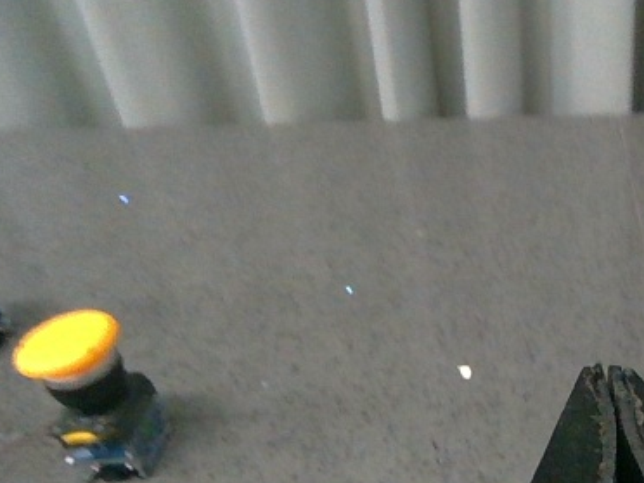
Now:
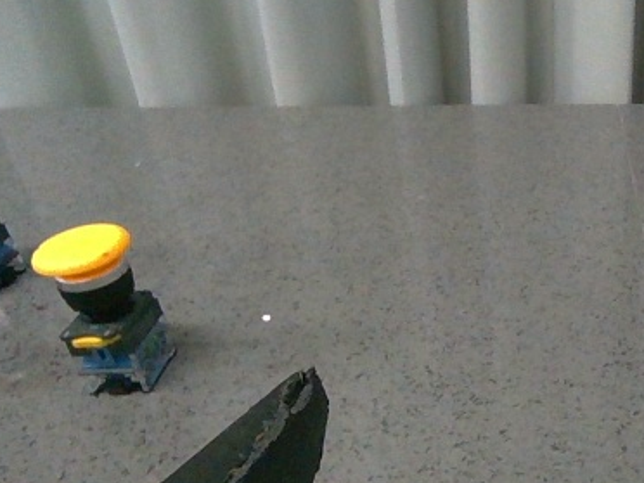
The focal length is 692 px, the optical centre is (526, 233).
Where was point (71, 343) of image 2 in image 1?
[63, 439]
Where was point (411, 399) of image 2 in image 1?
[417, 480]
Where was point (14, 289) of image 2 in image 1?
[2, 355]
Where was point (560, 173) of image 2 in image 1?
[561, 201]
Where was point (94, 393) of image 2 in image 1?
[89, 481]
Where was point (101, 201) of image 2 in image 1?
[88, 245]
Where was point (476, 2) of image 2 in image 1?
[469, 11]
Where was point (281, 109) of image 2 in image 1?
[270, 128]
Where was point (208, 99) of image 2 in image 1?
[194, 114]
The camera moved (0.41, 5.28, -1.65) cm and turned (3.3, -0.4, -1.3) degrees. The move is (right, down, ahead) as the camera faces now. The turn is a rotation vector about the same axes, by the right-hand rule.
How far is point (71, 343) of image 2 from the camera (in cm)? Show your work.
Same point in image 1: (63, 439)
Lens distortion: small
Corrected for the turn = (63, 439) rotated by (-3.3, 0.4, 1.3) degrees = (56, 471)
Parallax in y = 471 - 343 = 128 px
Pixels from centre = 471 - 233 = 238 px
Depth = (focal length * move down - pixels from centre * move ahead) / parallax = (692 * 5.28 - 238 * (-1.65)) / 128 = (3653.76 - (-392.7)) / 128 = 4046.46 / 128 = 31.6 cm
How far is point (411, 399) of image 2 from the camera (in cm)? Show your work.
Same point in image 1: (417, 480)
Lens distortion: small
Corrected for the turn = (417, 480) rotated by (-3.3, 0.4, 1.3) degrees = (413, 523)
Parallax in y = 523 - 399 = 124 px
Pixels from centre = 523 - 233 = 290 px
Depth = (focal length * move down - pixels from centre * move ahead) / parallax = (692 * 5.28 - 290 * (-1.65)) / 124 = (3653.76 - (-478.5)) / 124 = 4132.26 / 124 = 33.3 cm
